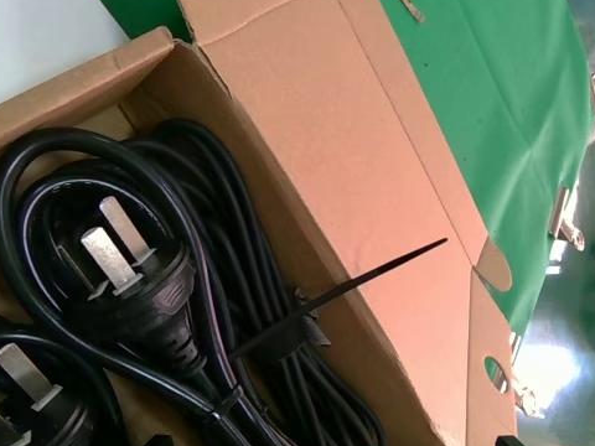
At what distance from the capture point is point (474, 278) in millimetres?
367

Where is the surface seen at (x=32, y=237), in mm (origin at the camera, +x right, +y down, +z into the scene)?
(-80, 4, 146)

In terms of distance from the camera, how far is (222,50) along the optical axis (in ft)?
0.575

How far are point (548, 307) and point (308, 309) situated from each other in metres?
2.713

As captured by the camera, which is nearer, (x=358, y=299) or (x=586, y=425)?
(x=358, y=299)

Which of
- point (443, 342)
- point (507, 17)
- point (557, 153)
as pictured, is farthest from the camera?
point (557, 153)

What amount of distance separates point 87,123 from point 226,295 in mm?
83

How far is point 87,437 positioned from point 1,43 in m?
0.136

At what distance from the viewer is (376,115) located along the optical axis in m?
0.292

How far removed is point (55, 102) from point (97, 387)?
89 millimetres

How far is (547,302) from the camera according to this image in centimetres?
251.9

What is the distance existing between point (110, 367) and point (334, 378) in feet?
0.331

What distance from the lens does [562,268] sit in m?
2.707

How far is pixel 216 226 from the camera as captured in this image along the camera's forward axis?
0.597 feet

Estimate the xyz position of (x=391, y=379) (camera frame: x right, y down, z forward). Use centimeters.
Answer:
(4.3, 7.2, 21.8)

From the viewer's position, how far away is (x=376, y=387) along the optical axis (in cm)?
22.4

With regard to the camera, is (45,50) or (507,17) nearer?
(45,50)

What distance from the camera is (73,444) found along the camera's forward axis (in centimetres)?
13.8

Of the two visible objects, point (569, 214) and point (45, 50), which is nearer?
point (45, 50)

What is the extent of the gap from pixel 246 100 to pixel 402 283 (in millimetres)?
124

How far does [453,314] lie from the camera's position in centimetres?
30.1

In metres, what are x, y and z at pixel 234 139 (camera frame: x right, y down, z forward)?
(-0.022, -0.030, 0.177)

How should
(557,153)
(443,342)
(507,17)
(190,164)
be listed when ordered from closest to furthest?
(190,164), (443,342), (507,17), (557,153)
